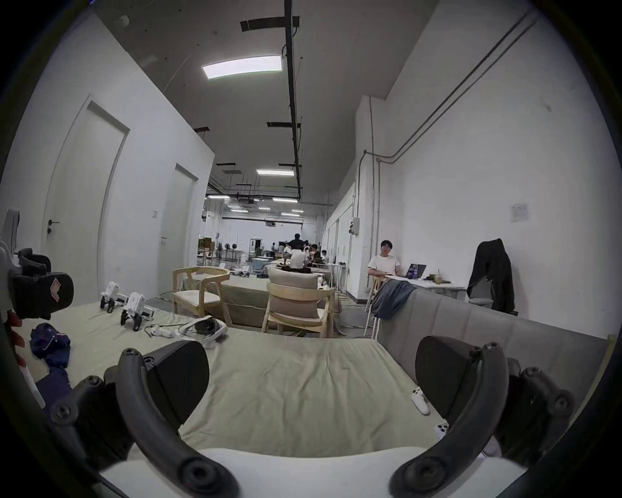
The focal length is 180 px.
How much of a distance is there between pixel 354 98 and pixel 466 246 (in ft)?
15.712

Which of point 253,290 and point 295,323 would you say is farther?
point 253,290

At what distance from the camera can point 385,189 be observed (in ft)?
12.005

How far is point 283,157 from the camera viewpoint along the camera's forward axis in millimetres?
7674

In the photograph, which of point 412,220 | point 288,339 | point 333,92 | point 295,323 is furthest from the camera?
point 333,92

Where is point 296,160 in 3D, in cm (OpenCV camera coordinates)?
(-42.2, -268.5, 511.9)

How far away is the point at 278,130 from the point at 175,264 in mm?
5567

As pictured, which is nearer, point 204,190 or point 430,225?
point 430,225

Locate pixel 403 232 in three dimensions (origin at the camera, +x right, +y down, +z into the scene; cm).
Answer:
(174.9, -31.6, 318.7)

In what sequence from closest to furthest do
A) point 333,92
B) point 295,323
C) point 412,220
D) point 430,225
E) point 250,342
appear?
1. point 250,342
2. point 295,323
3. point 430,225
4. point 412,220
5. point 333,92

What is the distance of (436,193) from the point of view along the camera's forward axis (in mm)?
2187

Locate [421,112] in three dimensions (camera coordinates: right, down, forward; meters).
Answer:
(1.973, -2.448, 2.285)

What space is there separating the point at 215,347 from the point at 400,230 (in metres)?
3.500

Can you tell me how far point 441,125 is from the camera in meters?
1.865

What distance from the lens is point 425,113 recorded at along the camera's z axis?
2190 mm

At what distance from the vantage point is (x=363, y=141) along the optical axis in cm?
392.6

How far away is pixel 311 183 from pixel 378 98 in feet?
18.039

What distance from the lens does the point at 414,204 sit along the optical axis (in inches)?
110.69

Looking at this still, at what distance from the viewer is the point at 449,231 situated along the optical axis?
6.277 ft

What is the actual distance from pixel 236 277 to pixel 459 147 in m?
3.637

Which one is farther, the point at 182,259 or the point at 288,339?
the point at 182,259

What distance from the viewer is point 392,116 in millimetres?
3495

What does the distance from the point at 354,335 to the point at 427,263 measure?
58.45 inches
